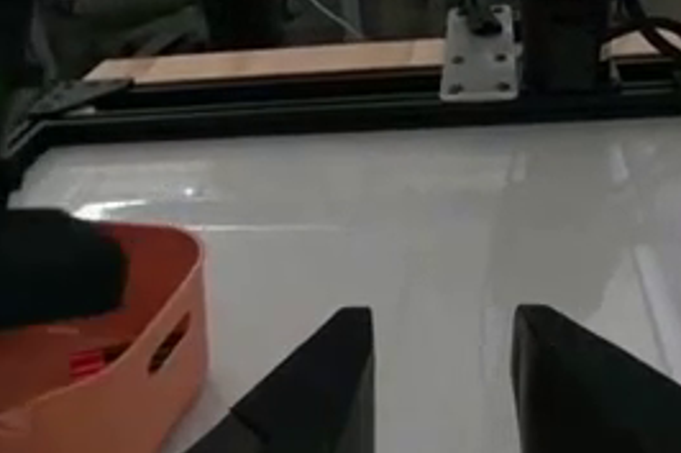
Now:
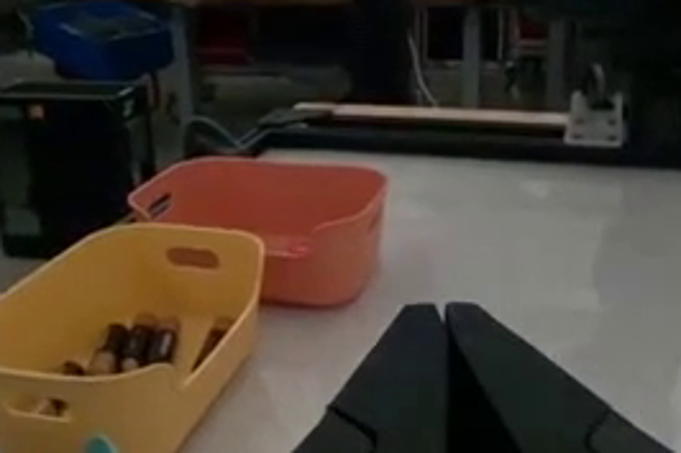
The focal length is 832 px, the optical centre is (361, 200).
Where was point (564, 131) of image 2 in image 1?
[440, 79]
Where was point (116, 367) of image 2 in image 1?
out of view
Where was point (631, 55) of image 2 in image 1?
out of view
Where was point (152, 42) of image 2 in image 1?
out of view
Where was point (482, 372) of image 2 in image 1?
on the gripper
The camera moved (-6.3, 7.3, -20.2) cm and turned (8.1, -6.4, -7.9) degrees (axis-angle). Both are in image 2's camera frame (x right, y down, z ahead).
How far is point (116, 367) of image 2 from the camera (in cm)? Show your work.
In image 1: out of view, so can't triangulate
Estimated depth ≈ 42.5 cm
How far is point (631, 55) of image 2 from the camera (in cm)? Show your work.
In image 1: out of view, so can't triangulate
Estimated depth ≈ 70.3 cm
